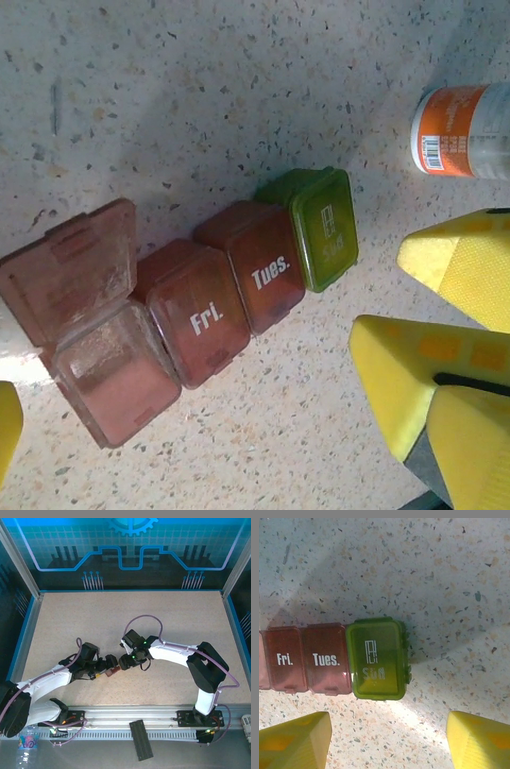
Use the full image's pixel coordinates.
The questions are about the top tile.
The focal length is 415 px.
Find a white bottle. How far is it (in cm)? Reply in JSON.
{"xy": [493, 130], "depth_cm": 18.0}
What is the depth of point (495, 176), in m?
0.19
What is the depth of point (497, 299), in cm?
15.8
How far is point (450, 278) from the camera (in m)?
0.17
